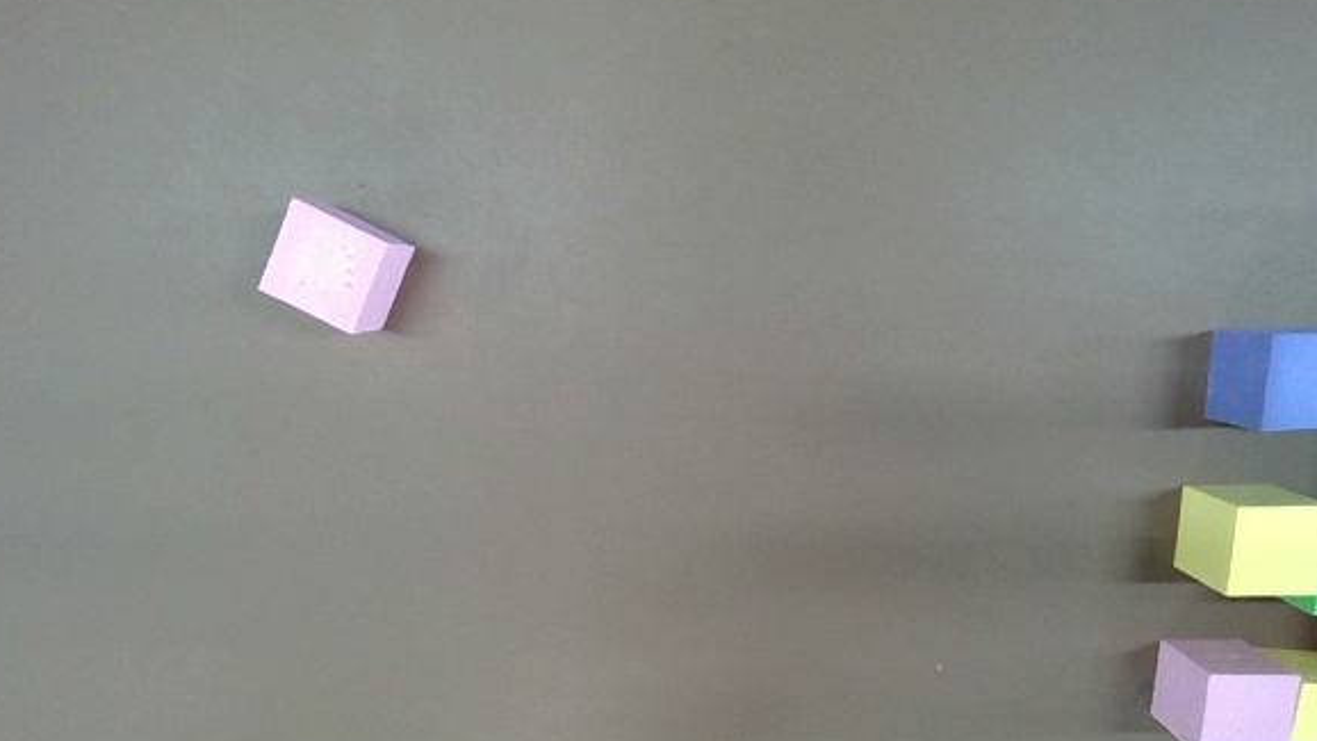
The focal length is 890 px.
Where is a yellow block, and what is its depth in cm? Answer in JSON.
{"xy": [1249, 539], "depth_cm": 56.0}
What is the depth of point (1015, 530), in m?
0.623
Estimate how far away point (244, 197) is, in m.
0.578
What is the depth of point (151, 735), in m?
0.666
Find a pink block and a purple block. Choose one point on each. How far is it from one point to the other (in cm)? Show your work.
Pink block: pixel (333, 265), depth ≈ 52.9 cm
Purple block: pixel (1281, 379), depth ≈ 53.7 cm
Offset across the image ≈ 58.1 cm
Depth offset = 53.7 − 52.9 = 0.8 cm
Straight-line distance = √(offset across the image² + depth offset²) = √(58.1² + 0.8²) = 58.1 cm
